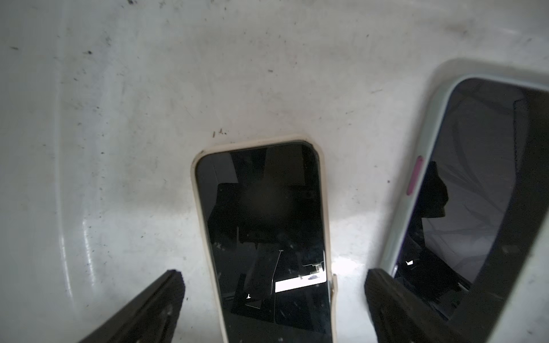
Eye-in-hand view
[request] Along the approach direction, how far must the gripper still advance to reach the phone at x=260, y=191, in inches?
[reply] 1.4
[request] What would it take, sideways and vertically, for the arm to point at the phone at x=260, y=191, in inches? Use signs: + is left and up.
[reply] (+0.3, +1.0)
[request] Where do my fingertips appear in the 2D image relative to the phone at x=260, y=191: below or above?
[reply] below
